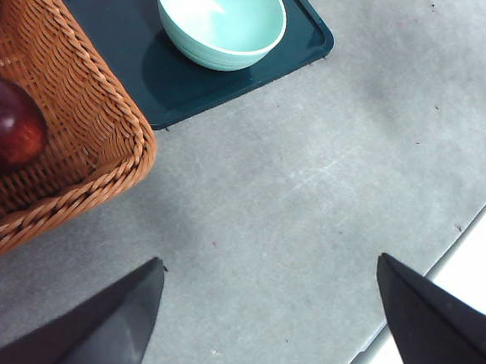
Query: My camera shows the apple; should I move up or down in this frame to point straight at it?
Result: up
